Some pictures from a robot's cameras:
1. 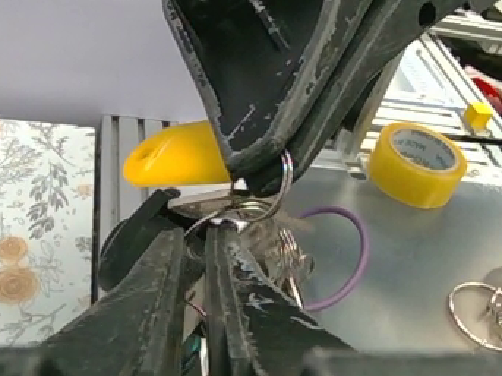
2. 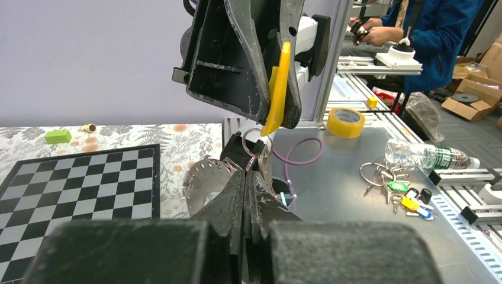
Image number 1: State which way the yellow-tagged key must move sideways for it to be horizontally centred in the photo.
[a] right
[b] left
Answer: a
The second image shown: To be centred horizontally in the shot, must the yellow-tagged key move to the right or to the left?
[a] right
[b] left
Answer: b
